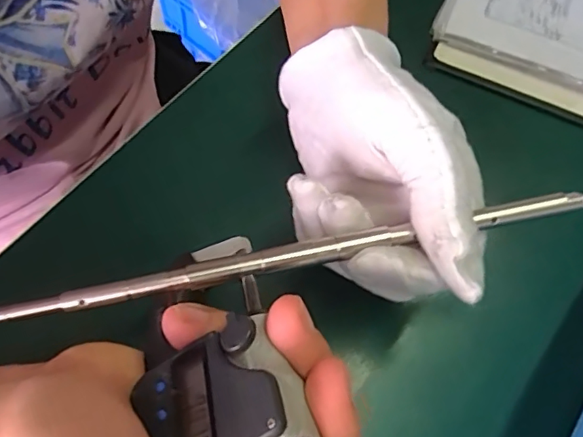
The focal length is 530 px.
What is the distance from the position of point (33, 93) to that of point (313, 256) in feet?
0.579

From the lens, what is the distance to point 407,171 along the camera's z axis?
0.191m

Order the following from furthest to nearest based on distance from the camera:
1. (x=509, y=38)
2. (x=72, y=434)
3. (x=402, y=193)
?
1. (x=509, y=38)
2. (x=402, y=193)
3. (x=72, y=434)

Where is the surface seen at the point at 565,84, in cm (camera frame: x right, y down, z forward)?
(15.1, -7.4, 30.4)

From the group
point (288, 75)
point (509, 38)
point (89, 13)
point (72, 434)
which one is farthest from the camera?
point (509, 38)

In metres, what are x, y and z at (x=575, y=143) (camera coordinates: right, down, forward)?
(0.156, -0.041, 0.302)

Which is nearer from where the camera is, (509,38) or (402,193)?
(402,193)

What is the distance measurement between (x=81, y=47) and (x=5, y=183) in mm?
116

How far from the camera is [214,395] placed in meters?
0.155

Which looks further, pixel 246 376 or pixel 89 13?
pixel 89 13

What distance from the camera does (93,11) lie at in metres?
0.266

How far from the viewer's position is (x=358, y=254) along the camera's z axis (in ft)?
0.619

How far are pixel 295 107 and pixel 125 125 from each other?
0.630ft

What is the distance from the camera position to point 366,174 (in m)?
0.220

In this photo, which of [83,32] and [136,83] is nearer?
[83,32]

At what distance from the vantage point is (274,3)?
890 millimetres

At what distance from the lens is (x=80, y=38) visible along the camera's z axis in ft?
0.886

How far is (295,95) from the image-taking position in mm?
233

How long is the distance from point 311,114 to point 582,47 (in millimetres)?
186

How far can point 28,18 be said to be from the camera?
248 mm

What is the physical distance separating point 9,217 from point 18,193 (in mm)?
25

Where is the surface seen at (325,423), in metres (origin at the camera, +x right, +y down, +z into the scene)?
(0.009, 0.057, 0.147)

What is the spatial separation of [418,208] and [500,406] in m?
0.120
